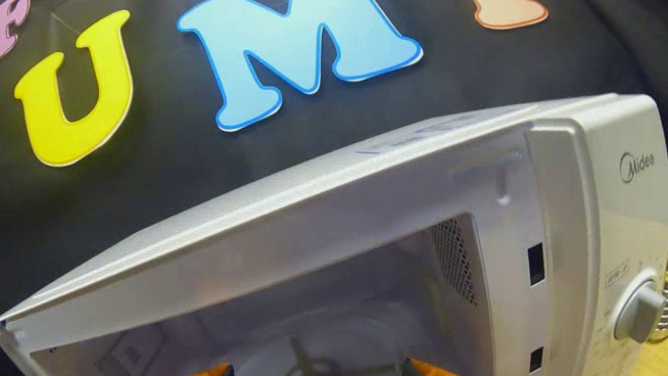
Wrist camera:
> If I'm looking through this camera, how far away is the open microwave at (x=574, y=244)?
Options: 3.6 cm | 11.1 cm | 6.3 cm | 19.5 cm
11.1 cm
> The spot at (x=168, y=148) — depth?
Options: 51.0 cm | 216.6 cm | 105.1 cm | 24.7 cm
51.0 cm
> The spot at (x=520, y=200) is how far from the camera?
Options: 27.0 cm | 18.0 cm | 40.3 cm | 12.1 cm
12.1 cm
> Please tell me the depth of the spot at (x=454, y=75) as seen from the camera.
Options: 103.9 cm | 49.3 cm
49.3 cm
